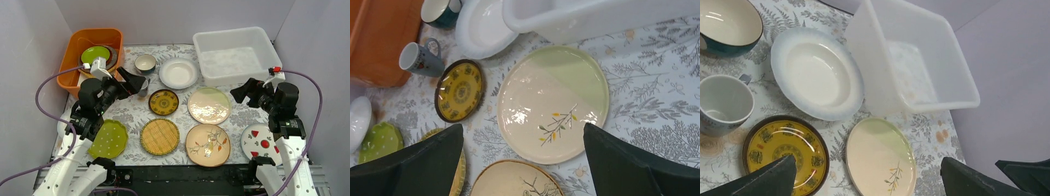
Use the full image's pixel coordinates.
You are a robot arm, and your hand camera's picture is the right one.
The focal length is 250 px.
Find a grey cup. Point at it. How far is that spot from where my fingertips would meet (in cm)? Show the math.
Where the fingertips would meet: at (868, 161), depth ≈ 14.9 cm
Grey cup: at (723, 102), depth ≈ 35.0 cm
Ahead = object depth - fingertip depth = 35.0 - 14.9 = 20.1 cm
Right of the fingertips ≈ -20.7 cm
Down from the fingertips ≈ -6.0 cm
Distance = √(ahead² + right² + down²) = √(20.1² + (-20.7)² + (-6.0)²) = 29.5 cm
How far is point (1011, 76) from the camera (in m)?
0.77
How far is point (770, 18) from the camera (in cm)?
50.7
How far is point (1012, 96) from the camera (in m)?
0.77
